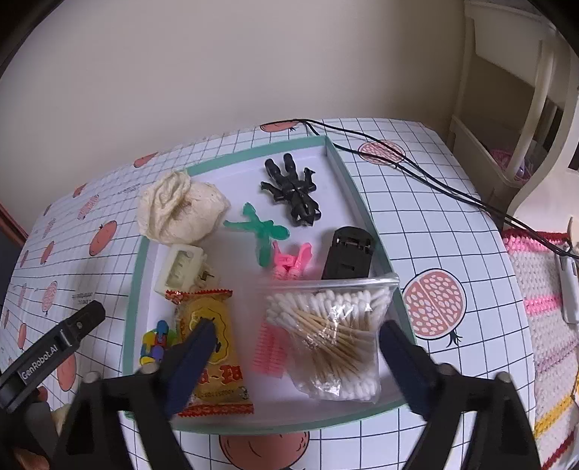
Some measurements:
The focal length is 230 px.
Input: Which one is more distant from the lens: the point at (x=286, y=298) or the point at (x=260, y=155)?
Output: the point at (x=260, y=155)
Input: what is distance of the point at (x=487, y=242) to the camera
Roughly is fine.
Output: 18cm
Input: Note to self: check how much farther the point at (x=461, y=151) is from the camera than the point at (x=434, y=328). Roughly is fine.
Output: 20cm
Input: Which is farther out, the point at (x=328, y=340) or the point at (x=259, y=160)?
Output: the point at (x=259, y=160)
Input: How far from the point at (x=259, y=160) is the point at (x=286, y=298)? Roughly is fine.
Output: 21cm
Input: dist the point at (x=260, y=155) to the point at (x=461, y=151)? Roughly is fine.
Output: 39cm
